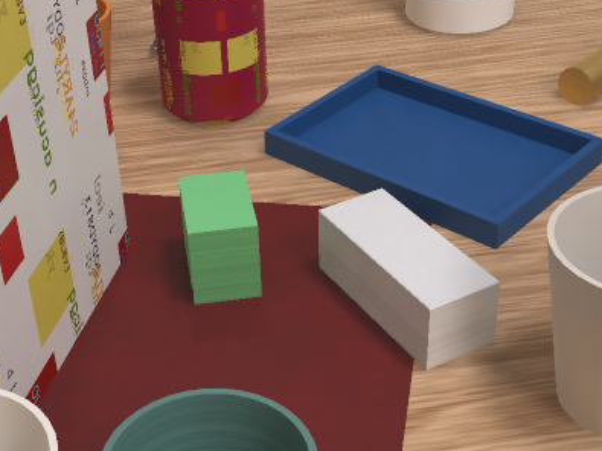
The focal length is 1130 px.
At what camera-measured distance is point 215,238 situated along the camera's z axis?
23.07 inches

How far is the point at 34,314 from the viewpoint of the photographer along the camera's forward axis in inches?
20.77

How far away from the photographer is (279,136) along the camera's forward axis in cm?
72.3

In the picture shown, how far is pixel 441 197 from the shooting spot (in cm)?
65.9

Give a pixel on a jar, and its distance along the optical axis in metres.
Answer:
(209, 25), 0.725 metres

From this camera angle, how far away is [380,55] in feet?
2.79

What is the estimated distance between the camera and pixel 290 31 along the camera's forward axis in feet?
2.93

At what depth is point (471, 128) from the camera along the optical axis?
2.464 feet

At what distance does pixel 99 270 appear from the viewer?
1.992ft
